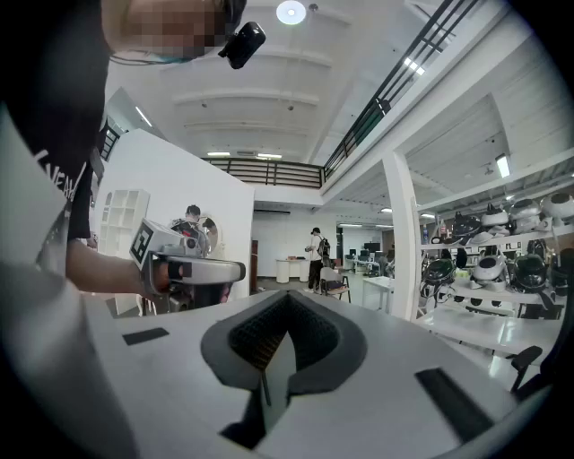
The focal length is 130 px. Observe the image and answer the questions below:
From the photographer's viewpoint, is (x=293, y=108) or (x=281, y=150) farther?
(x=281, y=150)

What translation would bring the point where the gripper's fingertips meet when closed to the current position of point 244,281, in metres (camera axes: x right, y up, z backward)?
(-0.637, -0.745, -1.740)

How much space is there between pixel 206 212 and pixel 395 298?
2768 millimetres

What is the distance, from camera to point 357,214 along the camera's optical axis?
5.007 metres

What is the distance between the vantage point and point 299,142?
5.714 meters

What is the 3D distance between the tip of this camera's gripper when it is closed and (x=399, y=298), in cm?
185.2

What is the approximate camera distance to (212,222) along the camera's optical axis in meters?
1.823

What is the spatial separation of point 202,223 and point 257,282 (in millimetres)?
2732

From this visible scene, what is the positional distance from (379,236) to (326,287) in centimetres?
495.3

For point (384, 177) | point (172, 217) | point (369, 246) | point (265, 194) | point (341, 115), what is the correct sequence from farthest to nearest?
1. point (369, 246)
2. point (341, 115)
3. point (265, 194)
4. point (384, 177)
5. point (172, 217)

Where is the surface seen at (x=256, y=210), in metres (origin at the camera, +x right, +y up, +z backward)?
(-1.033, 0.534, -4.209)

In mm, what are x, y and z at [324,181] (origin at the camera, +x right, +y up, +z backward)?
(1076, 1386, -3946)

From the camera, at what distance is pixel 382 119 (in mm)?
1296

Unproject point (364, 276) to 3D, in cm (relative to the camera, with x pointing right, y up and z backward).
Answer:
(308.8, -202.0, -495.3)

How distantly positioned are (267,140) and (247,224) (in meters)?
5.398

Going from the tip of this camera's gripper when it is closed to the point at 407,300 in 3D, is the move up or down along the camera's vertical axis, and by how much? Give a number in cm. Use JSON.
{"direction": "down", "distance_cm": 75.1}

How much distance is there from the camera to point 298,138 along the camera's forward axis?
17.909 ft

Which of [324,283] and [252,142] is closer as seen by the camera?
[324,283]

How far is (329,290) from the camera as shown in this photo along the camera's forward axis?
6.614 feet

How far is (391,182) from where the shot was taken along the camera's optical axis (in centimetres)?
141.4

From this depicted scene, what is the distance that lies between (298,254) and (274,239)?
0.930 meters

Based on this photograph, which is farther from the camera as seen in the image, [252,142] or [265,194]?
[252,142]

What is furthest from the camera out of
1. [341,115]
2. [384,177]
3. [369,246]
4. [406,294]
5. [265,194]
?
[369,246]

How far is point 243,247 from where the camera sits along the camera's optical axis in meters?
1.896

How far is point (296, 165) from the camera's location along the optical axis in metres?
3.878

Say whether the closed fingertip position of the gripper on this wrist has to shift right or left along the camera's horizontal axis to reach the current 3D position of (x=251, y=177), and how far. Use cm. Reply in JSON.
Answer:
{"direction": "left", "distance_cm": 104.1}

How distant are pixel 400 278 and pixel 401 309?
14.59 inches
